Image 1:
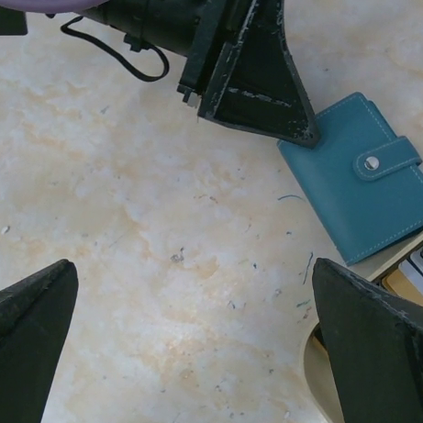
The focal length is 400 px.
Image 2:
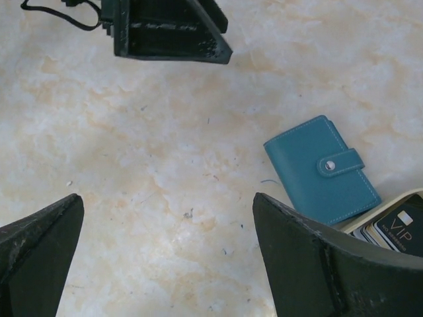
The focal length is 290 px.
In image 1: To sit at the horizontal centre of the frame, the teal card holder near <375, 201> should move left.
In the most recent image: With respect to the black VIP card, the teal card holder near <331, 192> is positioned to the left in the frame.
